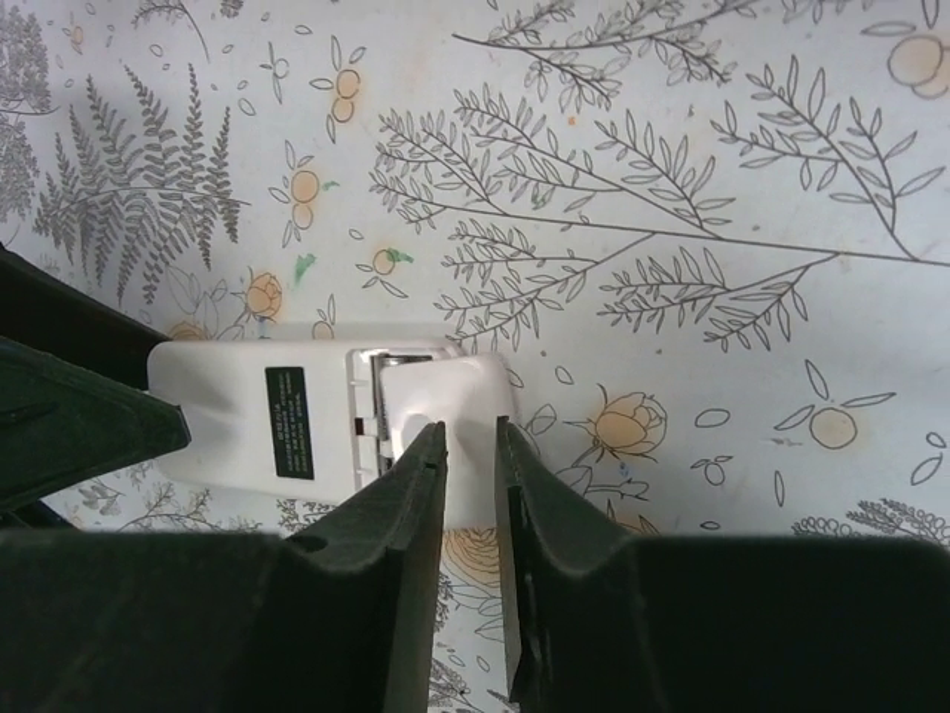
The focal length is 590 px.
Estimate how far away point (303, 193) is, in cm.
20.0
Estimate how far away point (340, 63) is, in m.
0.19
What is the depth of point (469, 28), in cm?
16.2
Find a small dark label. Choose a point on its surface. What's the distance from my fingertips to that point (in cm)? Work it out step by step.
Where the fingertips would meet: pixel (470, 438), depth ≈ 14.9 cm
Small dark label: pixel (285, 382), depth ≈ 18.8 cm
Forward = object depth − fingertip depth = 18.8 − 14.9 = 3.9 cm
Right of the fingertips ≈ -6.0 cm
Down from the fingertips ≈ -1.3 cm
Straight-line distance = √(forward² + right² + down²) = √(3.9² + (-6.0)² + (-1.3)²) = 7.3 cm
